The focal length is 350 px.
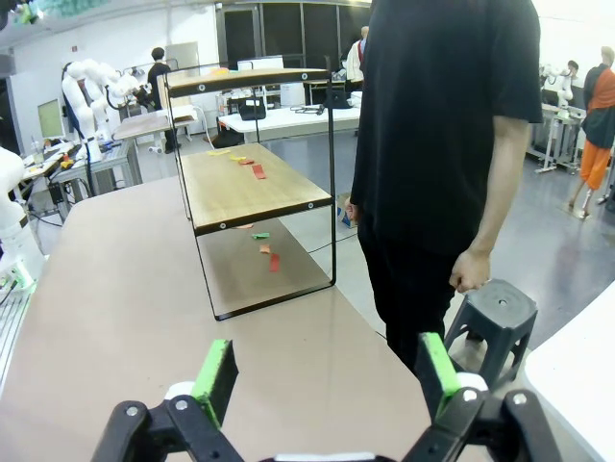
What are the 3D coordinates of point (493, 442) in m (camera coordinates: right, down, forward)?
(0.059, 0.064, 0.086)

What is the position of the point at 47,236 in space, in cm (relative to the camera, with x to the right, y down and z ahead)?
(-196.4, -4.4, 209.3)

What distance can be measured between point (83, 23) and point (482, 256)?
6.34m

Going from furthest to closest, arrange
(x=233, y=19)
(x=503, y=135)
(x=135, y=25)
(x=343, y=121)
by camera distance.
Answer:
(x=233, y=19), (x=135, y=25), (x=343, y=121), (x=503, y=135)

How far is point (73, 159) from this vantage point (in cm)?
200.6

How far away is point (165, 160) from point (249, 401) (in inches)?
153.89

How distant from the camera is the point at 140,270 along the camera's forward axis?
646 mm

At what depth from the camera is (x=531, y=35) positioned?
0.38 metres

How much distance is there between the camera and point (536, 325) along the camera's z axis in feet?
4.99

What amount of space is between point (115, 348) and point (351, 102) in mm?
2333

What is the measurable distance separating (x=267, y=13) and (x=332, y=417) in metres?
7.41

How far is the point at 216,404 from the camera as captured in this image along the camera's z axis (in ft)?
0.37

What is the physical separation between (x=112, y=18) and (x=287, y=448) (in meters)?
6.41

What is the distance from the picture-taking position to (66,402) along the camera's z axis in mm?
365

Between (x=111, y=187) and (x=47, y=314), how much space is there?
209.8cm

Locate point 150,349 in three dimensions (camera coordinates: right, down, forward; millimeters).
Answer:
(-235, 161, 464)

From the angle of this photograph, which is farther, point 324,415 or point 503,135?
point 503,135

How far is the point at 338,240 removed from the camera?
7.735ft

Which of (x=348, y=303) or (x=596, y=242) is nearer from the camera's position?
(x=348, y=303)

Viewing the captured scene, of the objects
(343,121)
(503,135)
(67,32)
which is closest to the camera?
(503,135)

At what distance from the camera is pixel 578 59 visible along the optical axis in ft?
10.94

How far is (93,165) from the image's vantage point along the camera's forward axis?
199.9 cm

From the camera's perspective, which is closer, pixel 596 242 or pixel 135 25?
pixel 596 242
